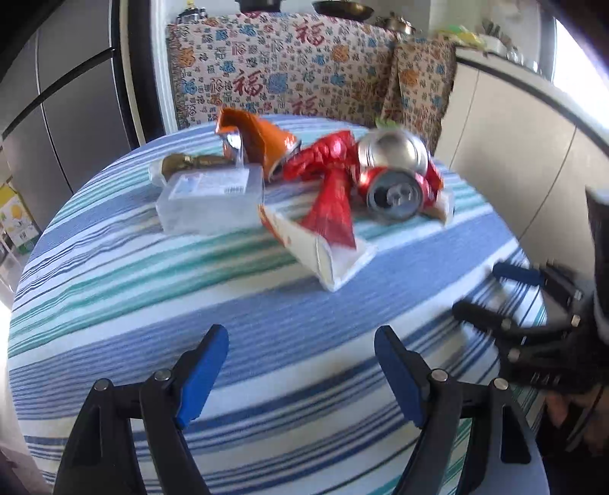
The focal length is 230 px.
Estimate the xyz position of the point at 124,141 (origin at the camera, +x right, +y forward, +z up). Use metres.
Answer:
(-0.699, 0.630, 0.475)

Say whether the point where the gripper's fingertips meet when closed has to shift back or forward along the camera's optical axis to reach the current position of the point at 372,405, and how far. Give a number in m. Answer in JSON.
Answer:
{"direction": "back", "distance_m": 0.028}

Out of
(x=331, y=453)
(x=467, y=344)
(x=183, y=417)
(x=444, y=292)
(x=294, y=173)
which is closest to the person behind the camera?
(x=183, y=417)

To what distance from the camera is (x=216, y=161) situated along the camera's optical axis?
18.2 centimetres

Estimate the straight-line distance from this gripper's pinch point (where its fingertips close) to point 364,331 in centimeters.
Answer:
3.9

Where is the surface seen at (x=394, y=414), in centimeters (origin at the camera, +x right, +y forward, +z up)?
(5.1, 9.9, -8.3)

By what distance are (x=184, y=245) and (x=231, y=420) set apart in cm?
12.9

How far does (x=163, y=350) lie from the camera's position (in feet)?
0.372

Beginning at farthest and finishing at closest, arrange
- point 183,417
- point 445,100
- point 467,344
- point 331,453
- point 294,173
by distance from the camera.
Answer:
point 445,100, point 294,173, point 467,344, point 331,453, point 183,417

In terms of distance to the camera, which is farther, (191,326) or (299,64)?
(299,64)

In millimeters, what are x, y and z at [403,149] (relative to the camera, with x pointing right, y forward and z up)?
(93, 179, 102)

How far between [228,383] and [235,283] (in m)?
0.064

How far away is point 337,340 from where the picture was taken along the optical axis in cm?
12.7

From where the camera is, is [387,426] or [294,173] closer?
[387,426]

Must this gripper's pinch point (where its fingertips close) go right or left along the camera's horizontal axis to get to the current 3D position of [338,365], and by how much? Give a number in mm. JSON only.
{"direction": "right", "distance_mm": 21}

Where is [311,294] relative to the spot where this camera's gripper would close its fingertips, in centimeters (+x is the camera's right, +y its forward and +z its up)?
(0.7, 1.4, 1.4)

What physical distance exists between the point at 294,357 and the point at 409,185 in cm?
15.7

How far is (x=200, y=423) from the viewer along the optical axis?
9.1 cm

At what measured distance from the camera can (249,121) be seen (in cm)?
17.0

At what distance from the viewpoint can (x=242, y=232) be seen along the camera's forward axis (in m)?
0.176

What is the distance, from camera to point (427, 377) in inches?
2.66

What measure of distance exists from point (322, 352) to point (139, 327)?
117 mm

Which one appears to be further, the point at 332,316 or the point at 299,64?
the point at 299,64

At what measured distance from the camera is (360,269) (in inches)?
6.25

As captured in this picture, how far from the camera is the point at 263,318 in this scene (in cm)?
13.3

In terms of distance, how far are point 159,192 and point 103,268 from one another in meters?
0.105

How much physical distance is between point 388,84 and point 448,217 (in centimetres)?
102.1
